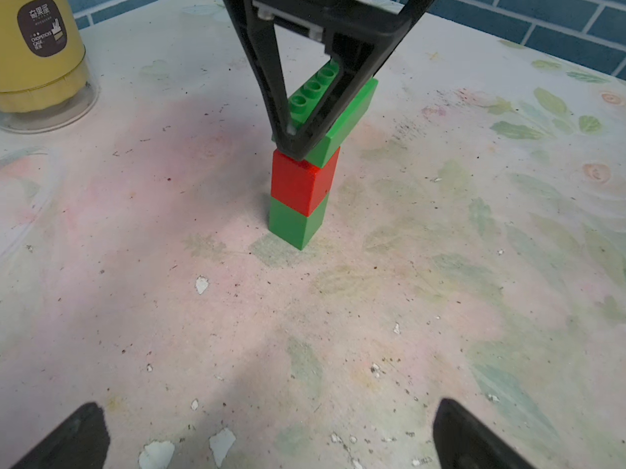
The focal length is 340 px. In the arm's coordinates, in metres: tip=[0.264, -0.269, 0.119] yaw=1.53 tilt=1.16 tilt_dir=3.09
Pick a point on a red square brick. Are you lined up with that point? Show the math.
Red square brick: at (300, 183)
Spot straight below the gripper: (260, 455)
Gap right in the image ≈ 0.021 m
Gap up in the image ≈ 0.124 m
Image right, in the arm's axes = (cos(yaw), sin(yaw)) = (cos(1.53), sin(1.53)) = (0.041, 0.999)
Image up, in the arm's axes = (-sin(yaw), cos(yaw)) = (-0.999, 0.041)
Move = gap right · image right + gap up · image up = 0.021 · (0.041, 0.999) + 0.124 · (-0.999, 0.041) = (-0.123, 0.026) m
Target = tip + move = (0.264, -0.269) + (-0.123, 0.026) = (0.141, -0.243) m
Length of the move = √((-0.123)² + 0.026²) = 0.126 m
Lined up (within 0.02 m)? 0.126 ≥ 0.02, so no
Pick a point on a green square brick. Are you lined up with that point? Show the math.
Green square brick: at (295, 226)
Spot straight below the gripper: (260, 455)
Gap right in the image ≈ 0.022 m
Gap up in the image ≈ 0.125 m
Image right, in the arm's axes = (cos(yaw), sin(yaw)) = (cos(1.53), sin(1.53)) = (0.041, 0.999)
Image up, in the arm's axes = (-sin(yaw), cos(yaw)) = (-0.999, 0.041)
Move = gap right · image right + gap up · image up = 0.022 · (0.041, 0.999) + 0.125 · (-0.999, 0.041) = (-0.124, 0.027) m
Target = tip + move = (0.264, -0.269) + (-0.124, 0.027) = (0.140, -0.242) m
Length of the move = √((-0.124)² + 0.027²) = 0.127 m
Lined up (within 0.02 m)? 0.127 ≥ 0.02, so no
